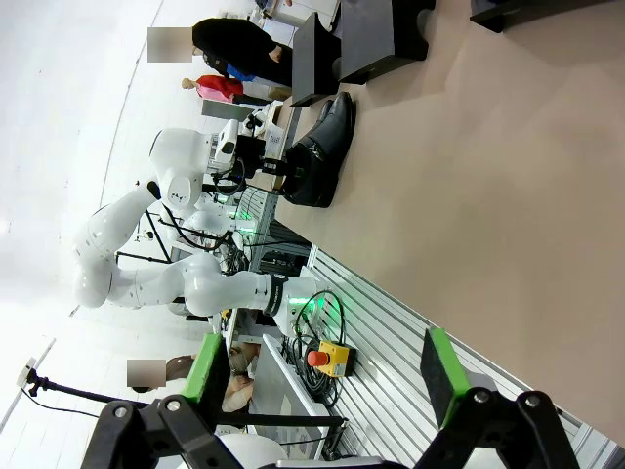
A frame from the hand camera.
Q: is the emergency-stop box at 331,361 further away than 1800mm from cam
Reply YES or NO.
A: NO.
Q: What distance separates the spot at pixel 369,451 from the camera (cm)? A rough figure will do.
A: Looks like 66cm.
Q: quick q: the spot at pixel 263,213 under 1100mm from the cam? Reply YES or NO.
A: NO.
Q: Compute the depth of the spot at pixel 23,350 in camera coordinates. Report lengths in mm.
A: 2549mm.
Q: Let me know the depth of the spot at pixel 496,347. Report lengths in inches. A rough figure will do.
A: Looks like 12in.
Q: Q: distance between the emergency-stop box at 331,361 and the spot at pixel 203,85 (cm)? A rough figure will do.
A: Close to 427cm.
